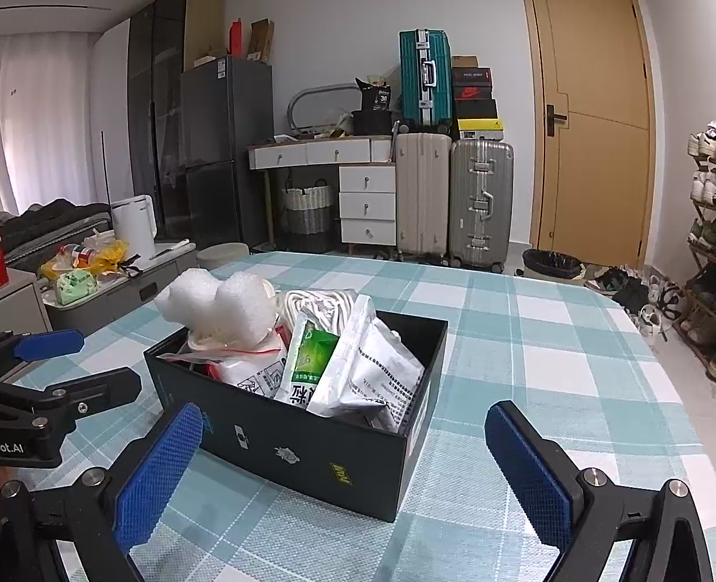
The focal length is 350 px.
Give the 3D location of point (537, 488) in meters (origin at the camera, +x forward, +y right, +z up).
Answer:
(0.068, 0.046, -0.049)

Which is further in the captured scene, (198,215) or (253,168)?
(198,215)

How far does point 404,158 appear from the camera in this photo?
5.942 feet

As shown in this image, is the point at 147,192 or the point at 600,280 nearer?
the point at 600,280

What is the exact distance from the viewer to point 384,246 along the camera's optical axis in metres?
2.077

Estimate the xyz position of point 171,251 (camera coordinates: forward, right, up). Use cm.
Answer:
(109.4, -65.6, 14.7)

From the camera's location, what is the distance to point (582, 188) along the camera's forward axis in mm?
1893

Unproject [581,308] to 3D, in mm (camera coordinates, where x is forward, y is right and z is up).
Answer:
(422, 321, -21)

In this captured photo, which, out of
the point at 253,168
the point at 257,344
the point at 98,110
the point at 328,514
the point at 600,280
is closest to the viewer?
the point at 328,514

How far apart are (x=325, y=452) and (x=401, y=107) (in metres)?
2.056

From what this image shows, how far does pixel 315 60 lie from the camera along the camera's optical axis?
2128mm

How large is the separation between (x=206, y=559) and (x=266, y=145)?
2272 mm

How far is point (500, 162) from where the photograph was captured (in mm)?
1619

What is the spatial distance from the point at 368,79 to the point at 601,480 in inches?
91.91

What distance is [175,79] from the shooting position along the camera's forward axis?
205.0 centimetres

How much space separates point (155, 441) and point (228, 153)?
2.411 m

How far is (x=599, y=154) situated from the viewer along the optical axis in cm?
175.6

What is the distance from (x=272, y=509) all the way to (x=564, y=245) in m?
2.461

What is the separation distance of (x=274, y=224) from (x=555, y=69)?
2.277 metres

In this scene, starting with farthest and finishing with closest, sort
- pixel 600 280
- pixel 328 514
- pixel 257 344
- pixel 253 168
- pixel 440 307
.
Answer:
pixel 253 168 > pixel 600 280 > pixel 440 307 > pixel 257 344 > pixel 328 514

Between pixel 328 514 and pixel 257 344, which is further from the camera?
pixel 257 344

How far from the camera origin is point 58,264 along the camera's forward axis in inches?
31.32

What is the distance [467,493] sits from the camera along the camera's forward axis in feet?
0.589
